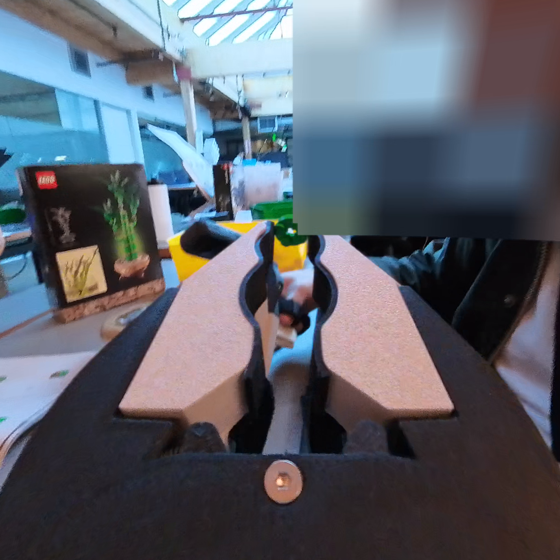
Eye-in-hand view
- Quick check: how far is the spot at pixel (445, 393) from the black lego box @ (88, 234)? Use a full sentence.
- The vector from the spot at pixel (445, 393) to the black lego box @ (88, 234) has a length of 0.648 meters.
- Compared with the black lego box @ (88, 234), is the spot at pixel (14, 162) closer to the camera? (Y/N)
- N.
- How much farther into the scene does the spot at pixel (7, 217) lie than the spot at pixel (188, 408)? Use a full sentence.
- The spot at pixel (7, 217) is farther from the camera than the spot at pixel (188, 408) by 2.096 meters.
- From the camera, how far is the spot at pixel (552, 267)? Use a full sentence.
- Measured from the camera, the spot at pixel (552, 267) is 0.291 meters away.
- Calculate the distance from the spot at pixel (7, 217) to the spot at pixel (400, 303). Use a full sentence.
- Taking depth into account, the spot at pixel (7, 217) and the spot at pixel (400, 303) are 2.766 meters apart.
- How far do you reckon the spot at pixel (232, 311) is from the spot at pixel (14, 162)? Use a full sentence.
- The spot at pixel (232, 311) and the spot at pixel (14, 162) are 5.745 meters apart.
- Estimate how far from the lens the spot at pixel (400, 303) is. Use a full sentence.
- The picture puts the spot at pixel (400, 303) at a depth of 0.088 meters.
